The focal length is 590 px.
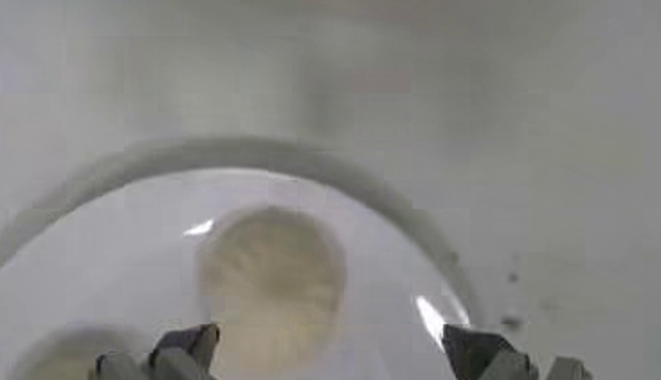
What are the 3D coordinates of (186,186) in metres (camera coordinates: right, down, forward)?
(-0.080, -0.002, 0.323)

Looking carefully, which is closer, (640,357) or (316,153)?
(316,153)

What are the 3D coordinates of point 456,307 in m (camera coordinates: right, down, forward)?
(0.076, 0.071, 0.360)

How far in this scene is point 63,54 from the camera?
34.2 cm

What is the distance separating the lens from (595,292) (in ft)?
1.335

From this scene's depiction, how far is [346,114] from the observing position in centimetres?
38.0

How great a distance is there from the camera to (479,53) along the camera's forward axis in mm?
408

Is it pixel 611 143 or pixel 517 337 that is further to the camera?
pixel 611 143

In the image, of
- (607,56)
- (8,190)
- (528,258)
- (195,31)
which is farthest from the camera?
(607,56)

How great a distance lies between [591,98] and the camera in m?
0.425

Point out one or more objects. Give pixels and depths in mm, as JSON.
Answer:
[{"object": "plate", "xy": [44, 253], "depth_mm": 303}]

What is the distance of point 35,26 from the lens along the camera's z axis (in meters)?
0.340

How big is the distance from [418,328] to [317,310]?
0.063 m

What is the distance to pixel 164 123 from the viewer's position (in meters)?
0.351

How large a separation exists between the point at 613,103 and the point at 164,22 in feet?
1.030

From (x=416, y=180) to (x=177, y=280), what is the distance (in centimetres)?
16.3

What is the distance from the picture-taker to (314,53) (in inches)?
14.92

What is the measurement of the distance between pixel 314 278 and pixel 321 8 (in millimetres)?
174
